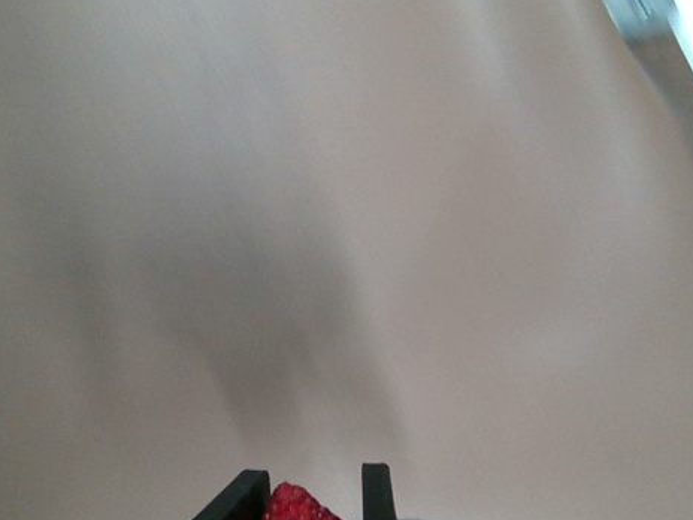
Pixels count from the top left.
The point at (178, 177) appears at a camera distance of two hundred fifty-three millimetres.
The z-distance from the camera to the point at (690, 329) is two hundred sixty-two millimetres.
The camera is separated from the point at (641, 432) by two hundred fifty millimetres.
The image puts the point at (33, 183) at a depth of two hundred forty-six millimetres.
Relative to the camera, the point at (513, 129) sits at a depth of two hundred seventy-three millimetres.
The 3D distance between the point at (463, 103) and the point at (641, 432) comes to one hundred sixty-nine millimetres.
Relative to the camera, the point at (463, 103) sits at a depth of two hundred seventy-four millimetres.
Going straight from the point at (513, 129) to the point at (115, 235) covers one hundred eighty-five millimetres.
